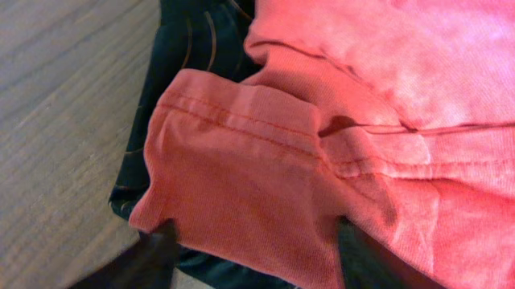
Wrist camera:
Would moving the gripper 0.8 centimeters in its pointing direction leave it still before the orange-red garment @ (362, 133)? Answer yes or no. Yes.
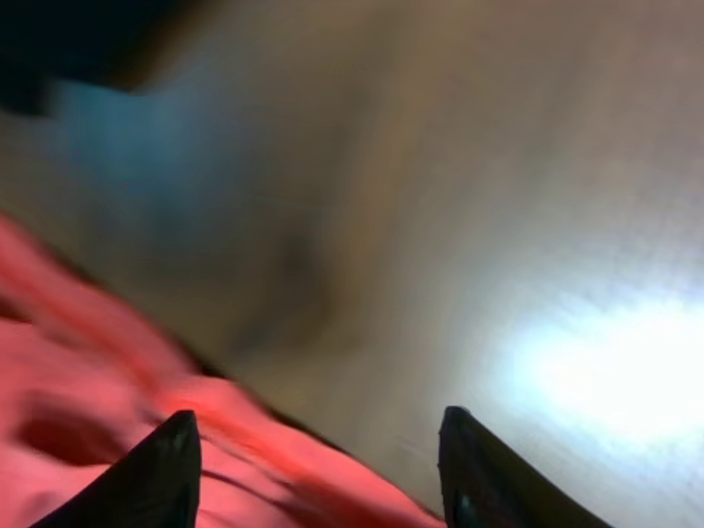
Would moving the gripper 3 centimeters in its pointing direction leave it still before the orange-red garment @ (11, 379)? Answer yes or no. Yes.
